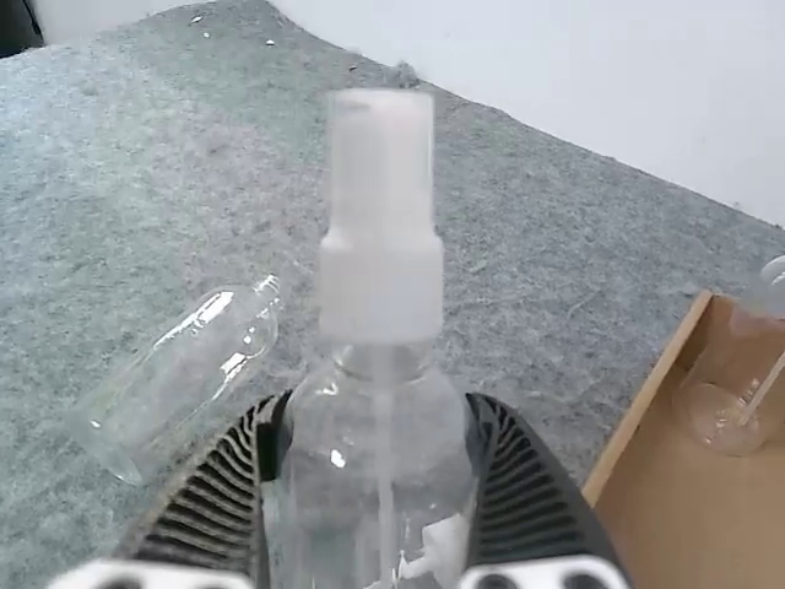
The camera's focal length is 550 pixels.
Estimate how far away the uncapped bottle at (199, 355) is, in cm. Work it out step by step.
True size ≈ 12.6 cm
Edge pixels: (97, 458), (277, 277)
Size in pixels = √((277 - 97)² + (458 - 277)²) = 255 px
Depth = focal length · true size / size in pixels = 550 · 12.6 / 255 = 27.2 cm
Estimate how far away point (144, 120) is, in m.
0.428
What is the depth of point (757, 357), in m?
0.250
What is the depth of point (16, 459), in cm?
23.3
